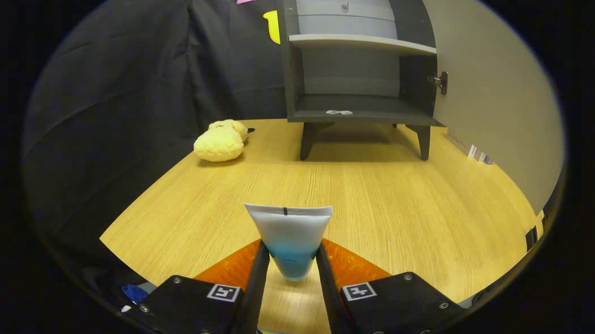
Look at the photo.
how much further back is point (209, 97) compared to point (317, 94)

about 77 millimeters

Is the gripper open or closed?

Closed on an item

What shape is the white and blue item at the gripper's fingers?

Tapered, wider at the top

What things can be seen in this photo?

A small cabinet with an open door, a soft yellow object, a wooden table, dark fabric and a gripper with a white and blue item.

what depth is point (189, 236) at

about 84 millimeters

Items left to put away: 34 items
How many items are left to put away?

34 items

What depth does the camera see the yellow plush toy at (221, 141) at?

about 136 millimeters

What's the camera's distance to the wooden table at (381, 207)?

about 92 millimeters

